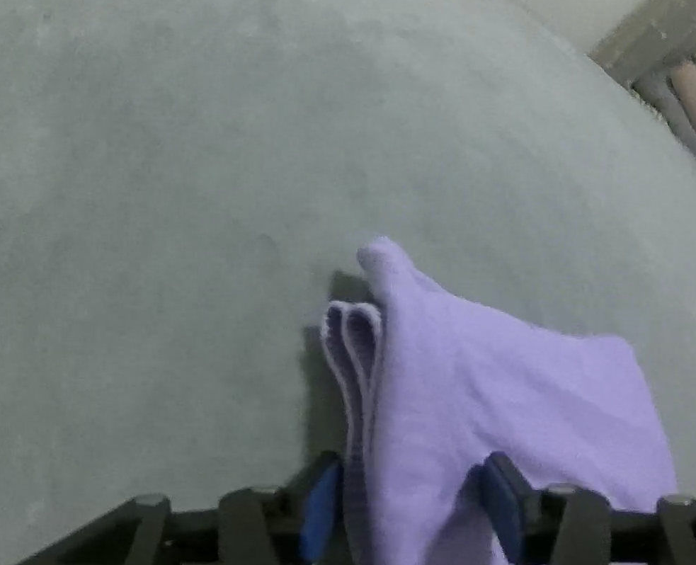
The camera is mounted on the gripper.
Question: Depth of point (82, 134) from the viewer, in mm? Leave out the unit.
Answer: 175

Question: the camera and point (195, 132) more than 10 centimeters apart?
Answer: yep

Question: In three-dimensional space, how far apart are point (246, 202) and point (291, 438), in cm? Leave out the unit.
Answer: 9.4

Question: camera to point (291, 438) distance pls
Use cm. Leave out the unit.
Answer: 15.0

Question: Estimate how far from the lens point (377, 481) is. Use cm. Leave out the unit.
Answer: 13.4

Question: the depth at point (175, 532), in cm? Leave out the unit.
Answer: 8.4

